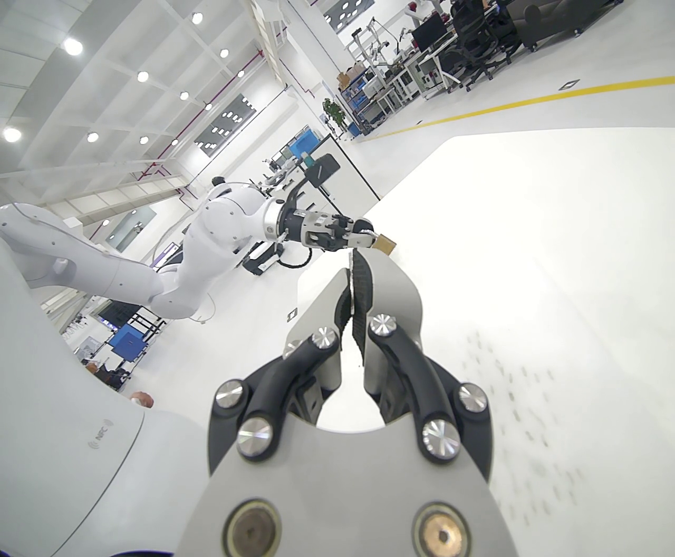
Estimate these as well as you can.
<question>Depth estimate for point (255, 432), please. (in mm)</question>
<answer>Roughly 59 millimetres.</answer>
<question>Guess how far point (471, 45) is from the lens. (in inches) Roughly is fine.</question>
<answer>136 inches, roughly.</answer>
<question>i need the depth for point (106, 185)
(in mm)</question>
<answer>5088 millimetres or so.</answer>
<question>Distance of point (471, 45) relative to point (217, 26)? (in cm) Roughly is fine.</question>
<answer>It's about 422 centimetres.</answer>
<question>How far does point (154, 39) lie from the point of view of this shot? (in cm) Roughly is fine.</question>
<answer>337 centimetres.</answer>
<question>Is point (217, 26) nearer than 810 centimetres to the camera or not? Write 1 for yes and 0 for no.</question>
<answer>1</answer>
